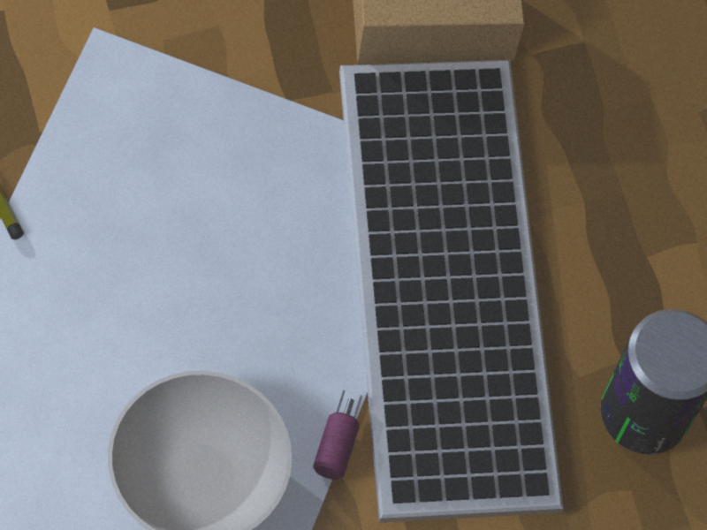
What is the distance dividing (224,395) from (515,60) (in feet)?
1.201

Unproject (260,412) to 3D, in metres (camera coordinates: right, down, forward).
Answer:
(-0.065, 0.103, 1.748)

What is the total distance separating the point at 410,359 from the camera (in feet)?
5.888

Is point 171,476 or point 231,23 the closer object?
point 171,476

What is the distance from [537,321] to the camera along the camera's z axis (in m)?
1.817

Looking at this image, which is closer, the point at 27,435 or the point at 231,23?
the point at 27,435

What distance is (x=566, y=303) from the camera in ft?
6.037

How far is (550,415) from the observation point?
178.9 centimetres

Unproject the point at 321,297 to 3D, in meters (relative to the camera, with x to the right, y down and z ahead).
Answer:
(-0.024, 0.024, 1.824)

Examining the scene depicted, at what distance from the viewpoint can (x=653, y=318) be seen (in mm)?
1707

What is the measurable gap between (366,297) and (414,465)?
0.132 m

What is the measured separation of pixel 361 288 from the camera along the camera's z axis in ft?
5.966

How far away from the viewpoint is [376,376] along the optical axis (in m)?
1.790

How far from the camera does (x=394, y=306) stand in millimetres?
1810

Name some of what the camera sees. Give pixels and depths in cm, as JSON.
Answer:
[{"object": "keyboard", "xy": [448, 292], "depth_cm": 182.1}, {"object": "charger", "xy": [338, 442], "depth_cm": 175.1}]

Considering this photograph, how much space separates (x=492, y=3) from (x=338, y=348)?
0.287 m

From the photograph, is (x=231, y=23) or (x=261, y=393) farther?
(x=231, y=23)

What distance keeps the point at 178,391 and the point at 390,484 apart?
16.2 cm
